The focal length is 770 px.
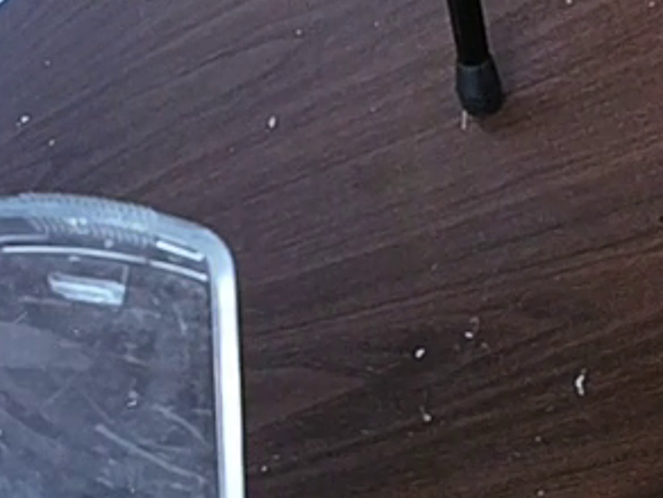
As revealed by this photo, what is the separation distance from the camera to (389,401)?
0.990 ft

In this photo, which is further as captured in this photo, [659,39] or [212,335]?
[659,39]

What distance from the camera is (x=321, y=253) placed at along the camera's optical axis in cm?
34.5

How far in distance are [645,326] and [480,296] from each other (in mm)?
67

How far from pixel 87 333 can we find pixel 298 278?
0.254 meters

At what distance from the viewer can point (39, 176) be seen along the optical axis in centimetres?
50.3

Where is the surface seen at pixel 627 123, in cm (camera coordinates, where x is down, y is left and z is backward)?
(-4.8, -11.5, -28.2)

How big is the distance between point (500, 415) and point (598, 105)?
0.126 meters

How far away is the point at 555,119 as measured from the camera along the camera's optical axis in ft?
0.987

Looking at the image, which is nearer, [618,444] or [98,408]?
[98,408]

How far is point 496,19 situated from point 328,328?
15.7cm

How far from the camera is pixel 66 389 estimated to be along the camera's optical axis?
0.307ft

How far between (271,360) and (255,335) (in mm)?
16

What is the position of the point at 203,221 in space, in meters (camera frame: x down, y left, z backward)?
(-0.014, 0.066, -0.394)

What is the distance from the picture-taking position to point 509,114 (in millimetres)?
314

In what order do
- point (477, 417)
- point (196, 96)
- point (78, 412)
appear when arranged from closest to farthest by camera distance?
1. point (78, 412)
2. point (477, 417)
3. point (196, 96)

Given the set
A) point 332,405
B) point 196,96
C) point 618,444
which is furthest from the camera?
point 196,96

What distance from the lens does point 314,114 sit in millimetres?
376

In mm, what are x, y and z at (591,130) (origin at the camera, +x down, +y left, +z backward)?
(-46, -103, -291)

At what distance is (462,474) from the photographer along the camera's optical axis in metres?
0.275

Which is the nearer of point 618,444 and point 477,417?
point 618,444

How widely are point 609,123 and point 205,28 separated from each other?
26.0cm

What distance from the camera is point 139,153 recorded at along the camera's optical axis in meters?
0.445
